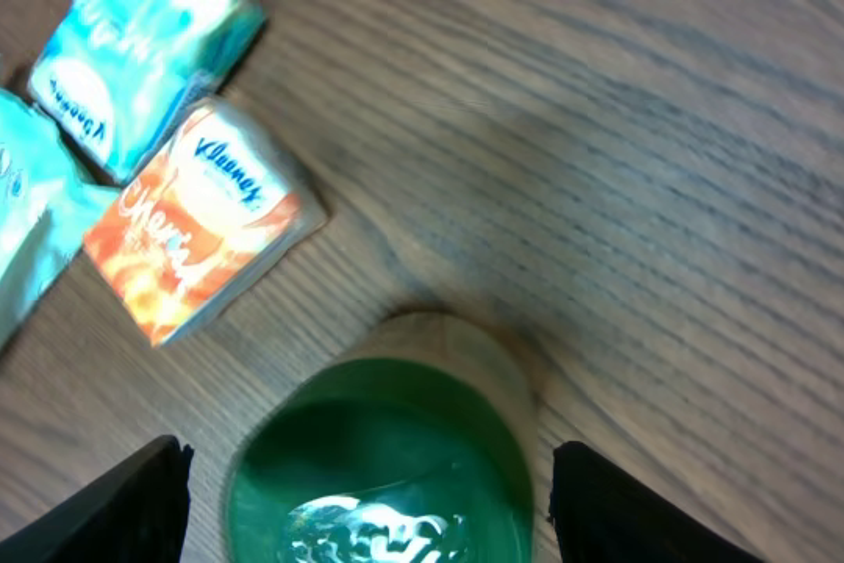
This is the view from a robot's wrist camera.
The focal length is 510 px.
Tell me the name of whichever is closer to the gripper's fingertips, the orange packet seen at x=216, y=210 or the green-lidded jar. The green-lidded jar
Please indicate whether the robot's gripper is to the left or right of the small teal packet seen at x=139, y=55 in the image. Right
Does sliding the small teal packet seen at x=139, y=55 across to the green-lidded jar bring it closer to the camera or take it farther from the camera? Closer
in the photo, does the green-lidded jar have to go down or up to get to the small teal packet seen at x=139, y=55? Up
